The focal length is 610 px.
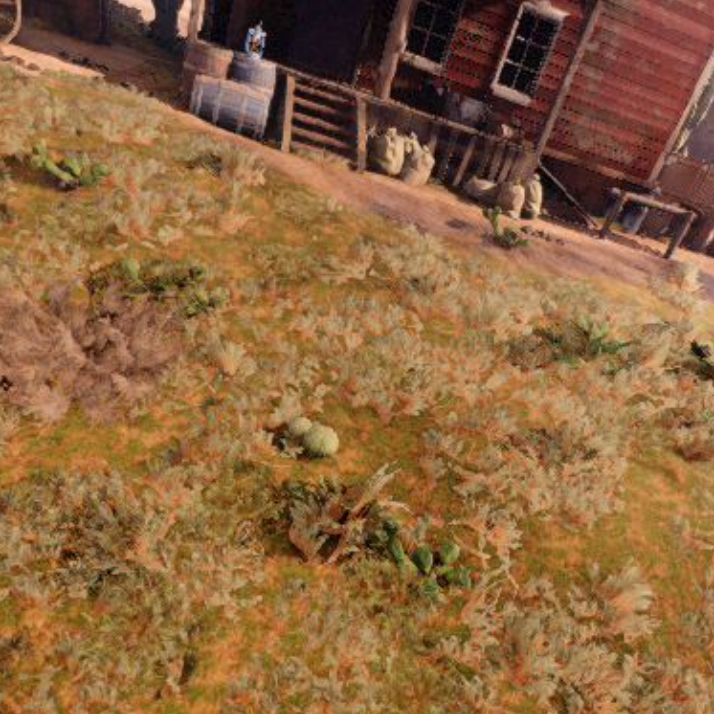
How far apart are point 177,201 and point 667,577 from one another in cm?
538

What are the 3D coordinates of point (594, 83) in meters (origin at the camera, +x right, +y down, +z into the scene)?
(4.88, -5.56, 13.00)

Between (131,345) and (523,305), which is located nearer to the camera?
(131,345)

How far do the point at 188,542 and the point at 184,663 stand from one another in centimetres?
72

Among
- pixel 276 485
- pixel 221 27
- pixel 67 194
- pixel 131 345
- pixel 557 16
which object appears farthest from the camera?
pixel 557 16

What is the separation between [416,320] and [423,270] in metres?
0.97

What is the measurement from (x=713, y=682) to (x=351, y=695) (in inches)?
88.8

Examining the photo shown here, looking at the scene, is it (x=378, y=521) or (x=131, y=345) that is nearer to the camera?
(x=378, y=521)

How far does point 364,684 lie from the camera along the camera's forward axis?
2.99 m

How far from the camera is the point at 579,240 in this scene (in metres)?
10.7

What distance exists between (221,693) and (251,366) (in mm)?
2466

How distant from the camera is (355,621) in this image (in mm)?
3322

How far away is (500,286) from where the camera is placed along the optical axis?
6.86m

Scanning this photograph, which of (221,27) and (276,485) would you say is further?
(221,27)

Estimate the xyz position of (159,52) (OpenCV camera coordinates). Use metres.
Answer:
(-4.74, -7.26, 15.30)

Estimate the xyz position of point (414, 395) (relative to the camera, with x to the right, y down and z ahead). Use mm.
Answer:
(461, 321, 4873)

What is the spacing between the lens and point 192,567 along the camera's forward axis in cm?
332

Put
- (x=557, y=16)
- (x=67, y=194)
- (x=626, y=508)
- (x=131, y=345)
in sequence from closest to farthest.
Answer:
(x=131, y=345) < (x=626, y=508) < (x=67, y=194) < (x=557, y=16)

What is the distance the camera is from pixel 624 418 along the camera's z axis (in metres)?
5.19

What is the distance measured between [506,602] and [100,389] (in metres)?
2.90

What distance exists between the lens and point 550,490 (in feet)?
14.5

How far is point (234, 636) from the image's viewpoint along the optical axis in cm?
312

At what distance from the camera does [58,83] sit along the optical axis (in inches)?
296
